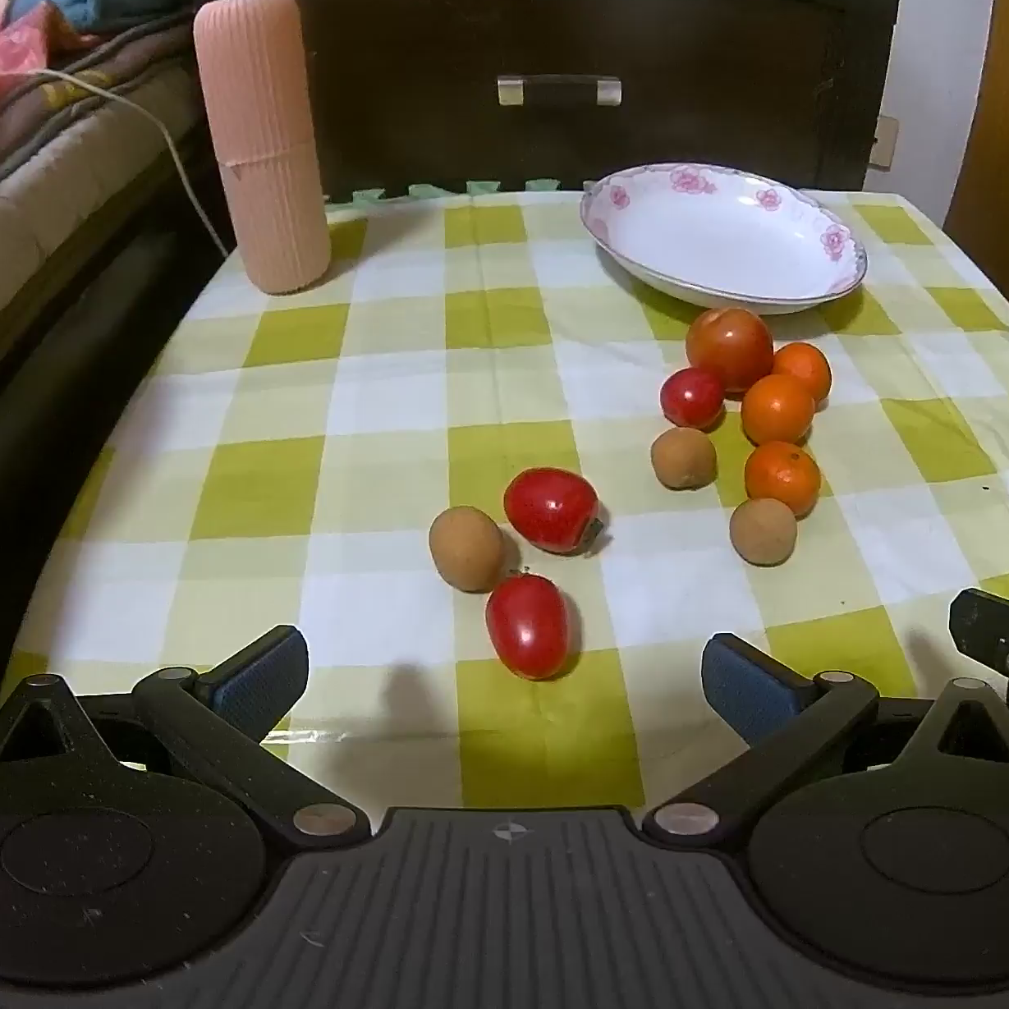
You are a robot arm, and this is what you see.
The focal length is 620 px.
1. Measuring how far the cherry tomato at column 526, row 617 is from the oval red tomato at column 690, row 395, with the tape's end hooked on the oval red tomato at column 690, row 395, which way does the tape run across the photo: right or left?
Left.
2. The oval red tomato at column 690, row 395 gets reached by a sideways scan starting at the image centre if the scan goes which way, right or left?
Right.
